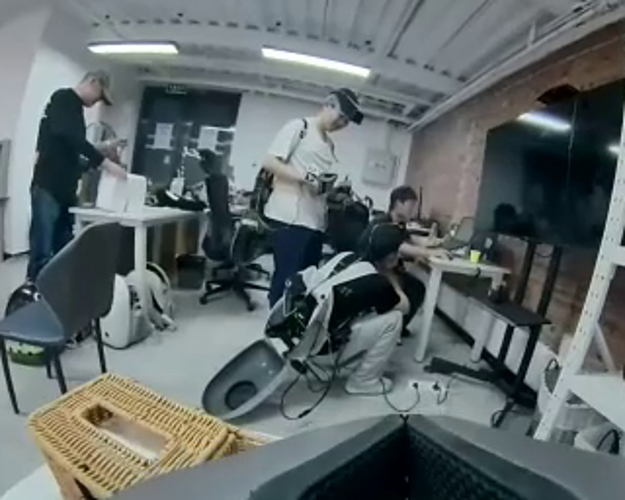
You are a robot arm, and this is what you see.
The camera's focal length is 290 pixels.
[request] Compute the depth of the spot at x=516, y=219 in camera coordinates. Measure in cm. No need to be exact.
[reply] Around 131 cm
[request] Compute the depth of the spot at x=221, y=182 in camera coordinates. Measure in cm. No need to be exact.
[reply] Around 240 cm
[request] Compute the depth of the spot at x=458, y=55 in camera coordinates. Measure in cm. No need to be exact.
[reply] Around 273 cm
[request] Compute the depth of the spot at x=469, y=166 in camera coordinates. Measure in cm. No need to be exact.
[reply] Around 269 cm
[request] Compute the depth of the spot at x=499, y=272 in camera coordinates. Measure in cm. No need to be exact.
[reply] Around 172 cm
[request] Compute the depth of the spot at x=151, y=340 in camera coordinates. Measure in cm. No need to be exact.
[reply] Around 187 cm
